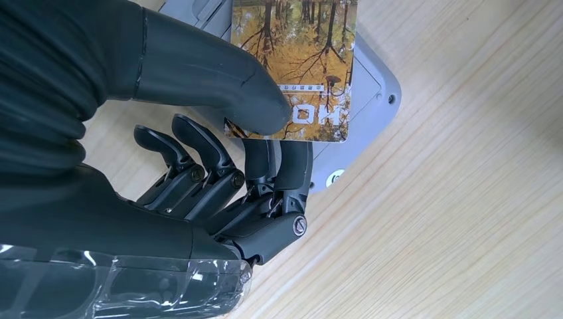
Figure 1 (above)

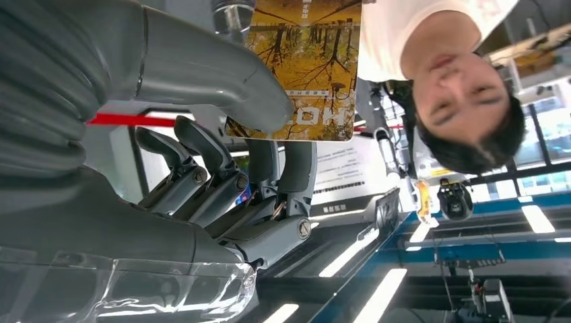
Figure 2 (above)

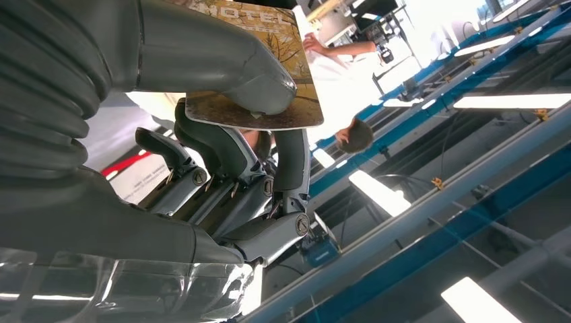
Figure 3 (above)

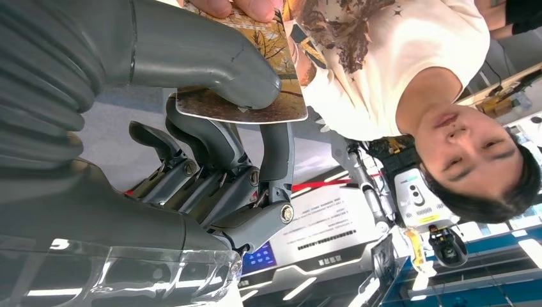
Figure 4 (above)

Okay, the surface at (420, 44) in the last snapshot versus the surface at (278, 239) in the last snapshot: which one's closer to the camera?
That would be the surface at (420, 44) in the last snapshot.
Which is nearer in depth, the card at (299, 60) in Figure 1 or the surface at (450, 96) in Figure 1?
The card at (299, 60) in Figure 1.
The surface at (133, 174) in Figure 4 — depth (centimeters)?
Looks like 264.3 centimeters.
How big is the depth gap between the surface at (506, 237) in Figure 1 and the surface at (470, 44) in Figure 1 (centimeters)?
Looks like 4.9 centimeters.
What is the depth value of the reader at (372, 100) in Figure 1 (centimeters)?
It's about 16.0 centimeters away.
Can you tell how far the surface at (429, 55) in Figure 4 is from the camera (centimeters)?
The camera is 63.6 centimeters from the surface at (429, 55) in Figure 4.
